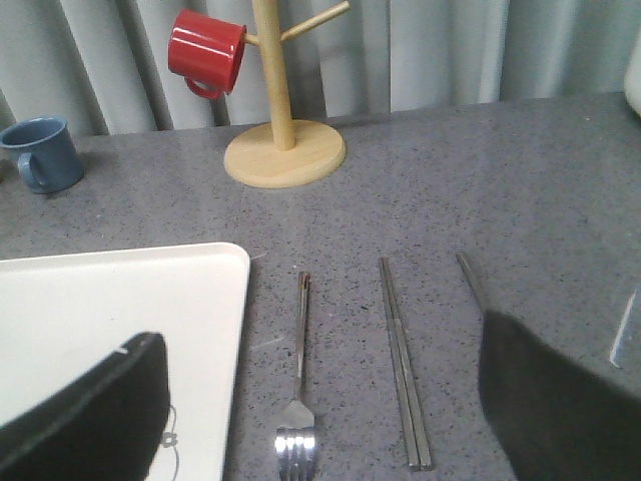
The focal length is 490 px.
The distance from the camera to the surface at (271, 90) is 22 in.
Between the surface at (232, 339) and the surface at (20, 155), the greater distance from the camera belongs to the surface at (20, 155).
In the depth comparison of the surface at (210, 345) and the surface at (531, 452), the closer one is the surface at (531, 452).
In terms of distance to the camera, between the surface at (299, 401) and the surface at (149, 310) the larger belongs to the surface at (149, 310).
